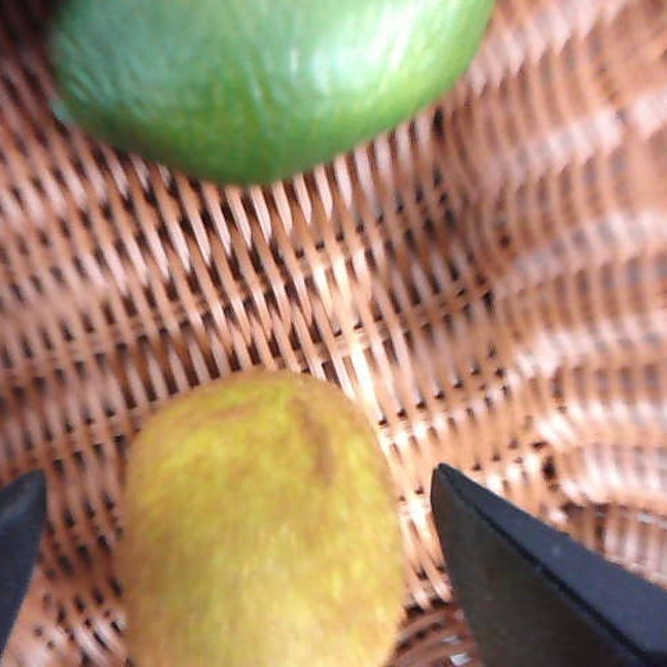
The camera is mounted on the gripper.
[request] Printing this photo line by line beginning at the top, would the yellow-orange fruit start printing later than the green fruit located at (266, 77)?
[reply] yes
[request] If objects were handed over in order from the top of the image to the bottom, which of the yellow-orange fruit or the green fruit located at (266, 77) would be handed over first?
[reply] the green fruit
